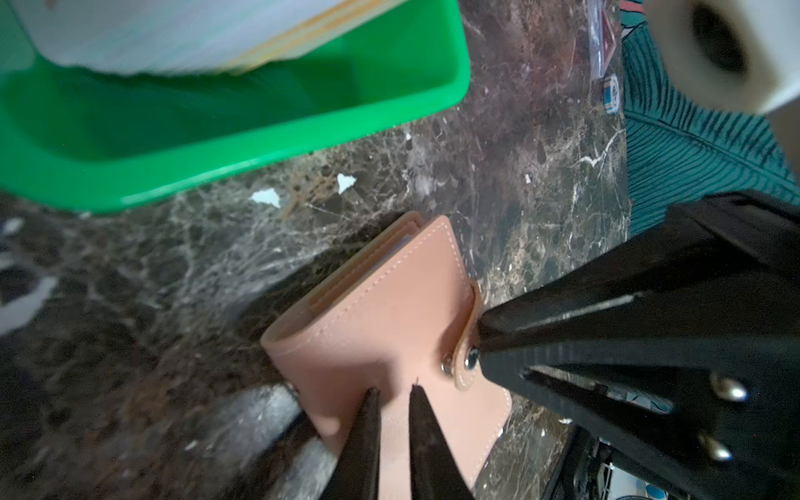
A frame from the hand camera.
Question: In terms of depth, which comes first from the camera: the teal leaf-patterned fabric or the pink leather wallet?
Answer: The pink leather wallet is nearer.

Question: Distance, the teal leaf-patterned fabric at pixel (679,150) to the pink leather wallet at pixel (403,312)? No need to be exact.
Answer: About 0.55 meters apart.

